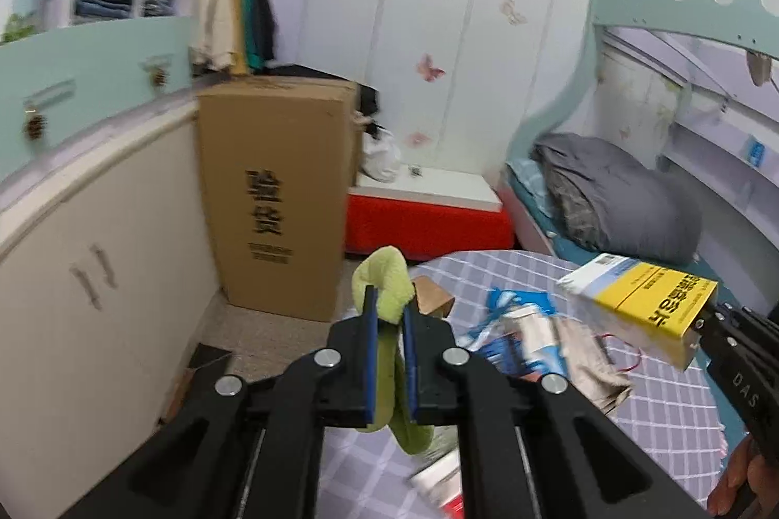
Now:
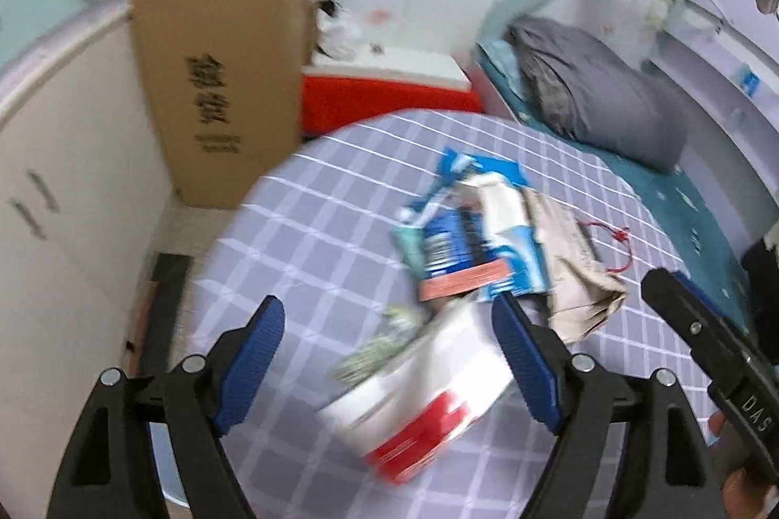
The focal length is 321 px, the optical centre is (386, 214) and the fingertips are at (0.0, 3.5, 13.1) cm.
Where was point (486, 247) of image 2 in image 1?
[525, 364]
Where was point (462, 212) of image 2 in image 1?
[507, 339]
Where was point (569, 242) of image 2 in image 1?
[587, 353]
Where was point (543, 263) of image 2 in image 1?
[567, 371]
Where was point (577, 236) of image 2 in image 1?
[594, 347]
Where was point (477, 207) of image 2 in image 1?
[518, 335]
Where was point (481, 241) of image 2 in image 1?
[521, 360]
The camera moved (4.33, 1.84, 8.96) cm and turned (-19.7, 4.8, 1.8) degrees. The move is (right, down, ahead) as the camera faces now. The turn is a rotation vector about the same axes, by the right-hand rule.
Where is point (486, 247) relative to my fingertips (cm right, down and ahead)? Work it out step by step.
In image 1: (525, 364)
Lens distortion: too large to triangulate
Depth by eye: about 21.9 cm
Right of the camera: about 7.1 cm
Down from the camera: about 2.4 cm
Offset = (right, down, depth) - fingertips = (7.1, 2.4, 21.9) - (0.0, 3.5, 13.1) = (7.1, -1.1, 8.8) cm
Between the fingers? no
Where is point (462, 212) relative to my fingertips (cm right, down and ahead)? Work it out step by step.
In image 1: (507, 339)
Lens distortion: too large to triangulate
Depth by eye: about 24.4 cm
Right of the camera = (x - centre x) * depth / focal length = (462 - 386) * 24.4 / 321 = 5.8 cm
Down from the camera = (y - centre y) * depth / focal length = (212 - 214) * 24.4 / 321 = -0.2 cm
Offset = (right, down, depth) - fingertips = (5.8, -0.2, 24.4) - (0.0, 3.5, 13.1) = (5.8, -3.7, 11.3) cm
Between the fingers? no
